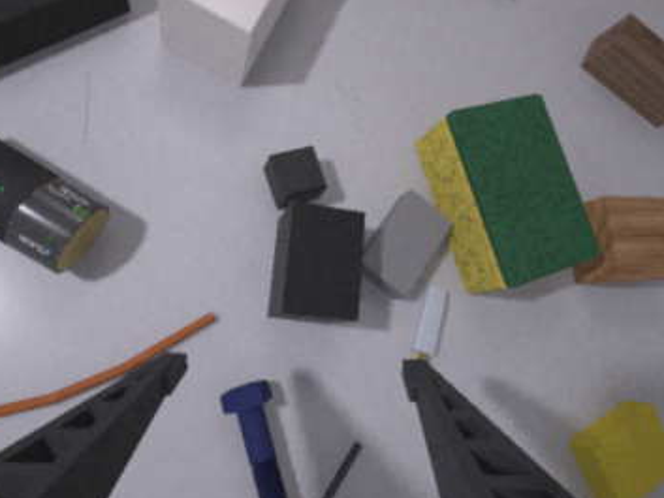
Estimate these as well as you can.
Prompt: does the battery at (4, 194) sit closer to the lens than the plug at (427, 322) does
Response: yep

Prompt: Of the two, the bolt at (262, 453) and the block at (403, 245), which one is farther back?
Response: the block

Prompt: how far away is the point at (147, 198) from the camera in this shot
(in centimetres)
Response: about 22.1 centimeters

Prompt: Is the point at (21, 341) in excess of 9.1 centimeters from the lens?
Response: yep

